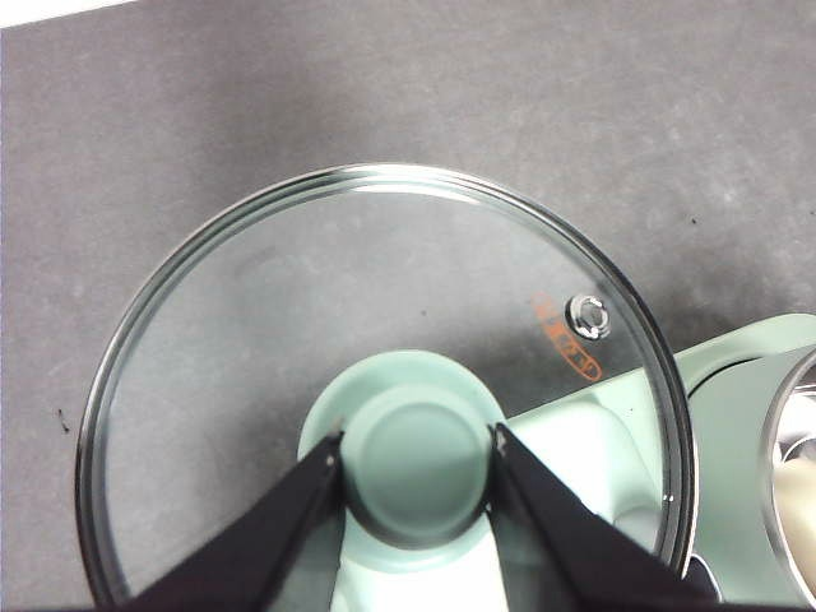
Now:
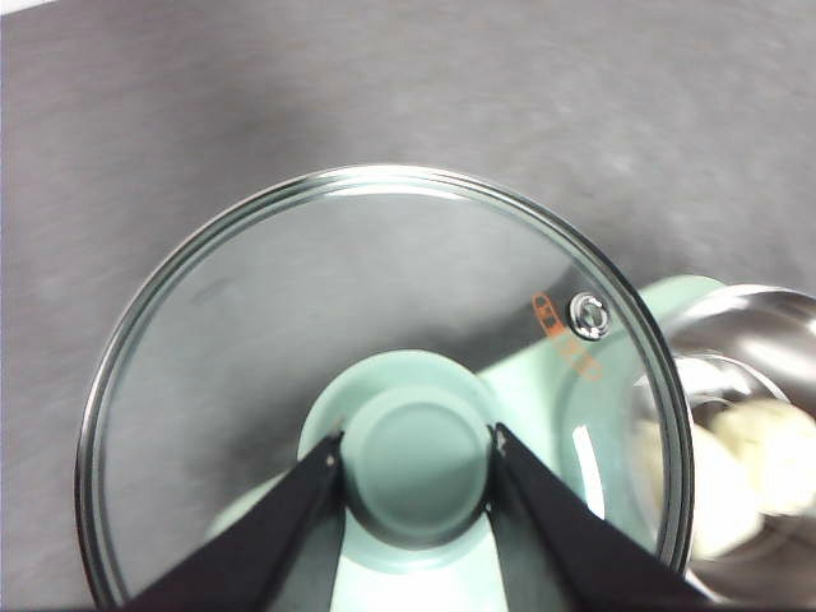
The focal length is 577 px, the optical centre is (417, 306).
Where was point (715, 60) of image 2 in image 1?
out of view
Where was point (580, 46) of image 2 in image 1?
[695, 76]
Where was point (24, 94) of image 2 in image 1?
[164, 74]
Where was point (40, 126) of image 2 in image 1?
[177, 106]
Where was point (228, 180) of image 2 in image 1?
hidden
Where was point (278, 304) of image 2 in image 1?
[387, 298]
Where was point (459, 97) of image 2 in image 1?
[573, 115]
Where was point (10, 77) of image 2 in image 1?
[151, 55]
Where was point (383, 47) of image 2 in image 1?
[503, 60]
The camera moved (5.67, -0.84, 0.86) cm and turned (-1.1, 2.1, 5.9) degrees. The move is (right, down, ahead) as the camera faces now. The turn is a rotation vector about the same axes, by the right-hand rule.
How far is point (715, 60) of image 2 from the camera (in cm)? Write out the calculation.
In image 1: out of view, so can't triangulate
Depth by eye ~ 48.8 cm
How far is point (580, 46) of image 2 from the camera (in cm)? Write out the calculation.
In image 1: (695, 76)
Lens distortion: small
Without the rotation = (695, 76) rotated by (1.1, -2.1, -5.9) degrees = (646, 41)
Parallax in x = 646 - 580 = 66 px
Pixels from centre = 646 - 417 = 229 px
Depth = (focal length * move right - pixels from centre * move ahead) / parallax = (577 * 5.67 - 229 * 0.86) / 66 = (3271.59 - 196.94) / 66 = 3074.65 / 66 = 46.6 cm
